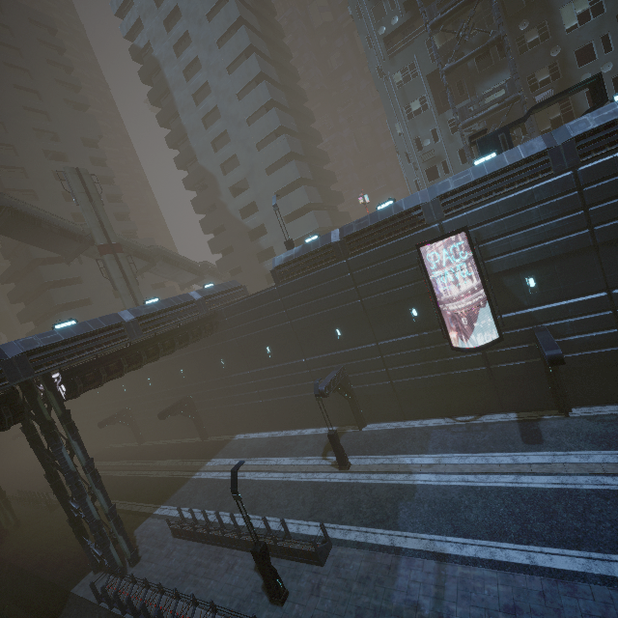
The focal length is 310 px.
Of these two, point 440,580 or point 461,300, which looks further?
point 461,300

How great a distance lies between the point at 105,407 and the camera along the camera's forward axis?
40625 mm

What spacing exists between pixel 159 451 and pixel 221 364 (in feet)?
45.6

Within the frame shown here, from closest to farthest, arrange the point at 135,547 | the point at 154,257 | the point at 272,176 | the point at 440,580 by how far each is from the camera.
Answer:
the point at 440,580, the point at 135,547, the point at 272,176, the point at 154,257

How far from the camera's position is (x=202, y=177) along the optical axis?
4131 centimetres

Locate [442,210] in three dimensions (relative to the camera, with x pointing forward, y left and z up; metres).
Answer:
(17.31, -7.49, 5.49)

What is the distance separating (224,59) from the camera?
35.5m

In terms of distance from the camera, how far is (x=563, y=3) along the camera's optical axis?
74.2 ft

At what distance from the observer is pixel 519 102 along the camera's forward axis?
23750 mm

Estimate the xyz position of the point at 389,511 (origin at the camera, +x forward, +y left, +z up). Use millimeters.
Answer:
(14727, -3843, -9641)

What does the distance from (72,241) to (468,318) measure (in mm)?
37033

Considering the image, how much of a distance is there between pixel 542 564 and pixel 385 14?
128ft

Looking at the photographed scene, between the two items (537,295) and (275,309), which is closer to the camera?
(537,295)

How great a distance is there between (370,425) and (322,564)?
34.7ft

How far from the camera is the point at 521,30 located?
78.6 feet

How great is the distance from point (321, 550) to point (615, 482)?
39.7 feet

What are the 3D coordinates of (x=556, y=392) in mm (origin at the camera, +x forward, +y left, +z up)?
(16562, -13276, -4477)

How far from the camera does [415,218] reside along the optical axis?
1806cm

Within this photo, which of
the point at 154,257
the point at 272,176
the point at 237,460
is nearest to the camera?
the point at 237,460

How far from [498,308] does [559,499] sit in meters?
8.94

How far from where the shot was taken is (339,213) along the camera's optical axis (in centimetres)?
4222

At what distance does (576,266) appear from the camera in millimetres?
15219

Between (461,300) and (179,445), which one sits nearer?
(461,300)
